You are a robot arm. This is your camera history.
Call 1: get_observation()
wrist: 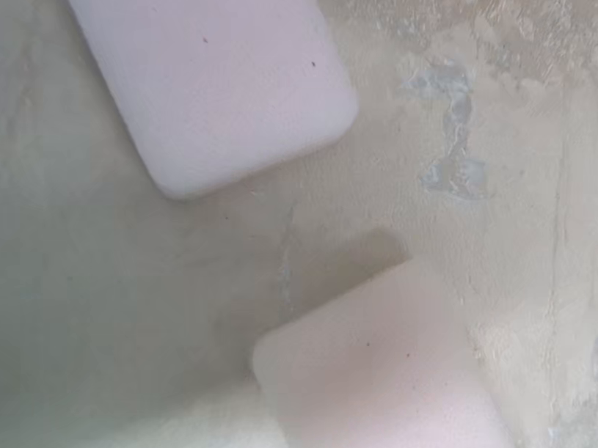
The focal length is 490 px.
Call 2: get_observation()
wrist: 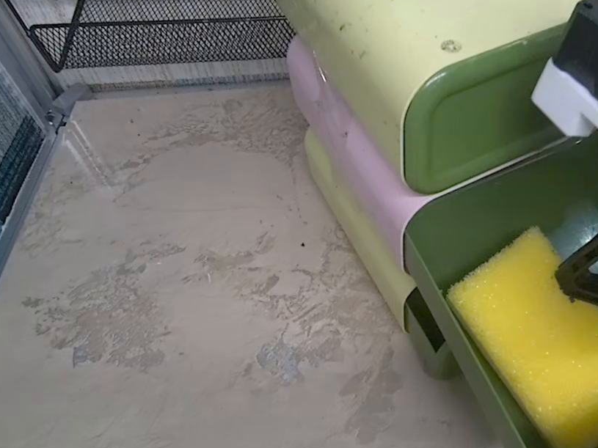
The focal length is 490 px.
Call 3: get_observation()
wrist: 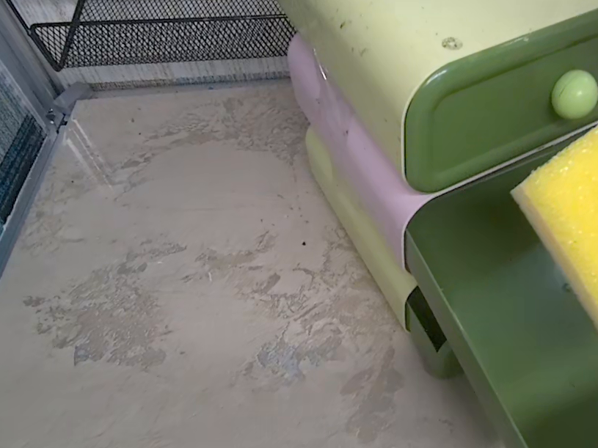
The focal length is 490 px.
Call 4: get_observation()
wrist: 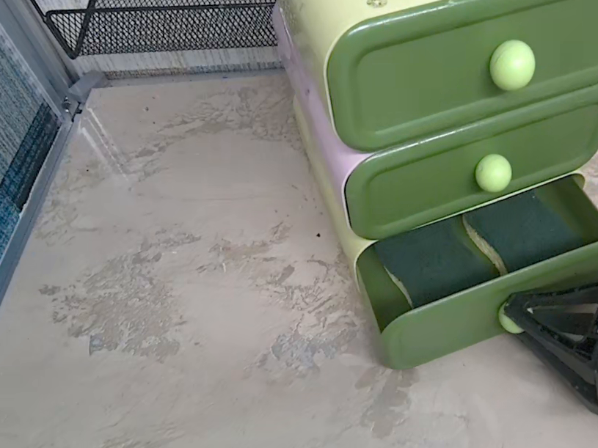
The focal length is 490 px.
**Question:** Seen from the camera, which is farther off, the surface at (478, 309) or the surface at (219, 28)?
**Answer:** The surface at (219, 28).

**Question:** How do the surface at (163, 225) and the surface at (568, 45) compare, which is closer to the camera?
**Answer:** The surface at (568, 45).

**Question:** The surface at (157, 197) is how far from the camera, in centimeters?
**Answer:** 53.5 cm.

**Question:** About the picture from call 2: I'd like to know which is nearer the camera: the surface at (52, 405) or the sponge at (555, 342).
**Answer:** The sponge at (555, 342).

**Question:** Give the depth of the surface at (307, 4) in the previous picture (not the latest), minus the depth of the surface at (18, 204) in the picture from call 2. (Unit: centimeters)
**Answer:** -28.1 cm.

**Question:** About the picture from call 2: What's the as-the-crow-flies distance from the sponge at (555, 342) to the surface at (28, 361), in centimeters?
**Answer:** 40.5 cm.

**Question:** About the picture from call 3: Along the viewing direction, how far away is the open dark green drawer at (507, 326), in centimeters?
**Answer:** 28.6 cm.

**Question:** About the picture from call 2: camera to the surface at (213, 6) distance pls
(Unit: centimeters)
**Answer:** 64.2 cm.

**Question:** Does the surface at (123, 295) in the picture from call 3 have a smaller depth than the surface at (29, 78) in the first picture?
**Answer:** No.

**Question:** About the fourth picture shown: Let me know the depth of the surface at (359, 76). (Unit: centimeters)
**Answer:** 24.1 cm.

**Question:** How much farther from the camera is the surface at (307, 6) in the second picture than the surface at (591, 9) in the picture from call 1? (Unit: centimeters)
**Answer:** 9.6 cm.

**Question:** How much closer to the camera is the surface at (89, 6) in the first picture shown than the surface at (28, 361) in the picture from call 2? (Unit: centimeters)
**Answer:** 29.2 cm.

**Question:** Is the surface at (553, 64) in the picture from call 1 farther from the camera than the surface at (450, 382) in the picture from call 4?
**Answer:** No.

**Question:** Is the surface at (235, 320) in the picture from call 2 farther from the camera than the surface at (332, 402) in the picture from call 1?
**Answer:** Yes.

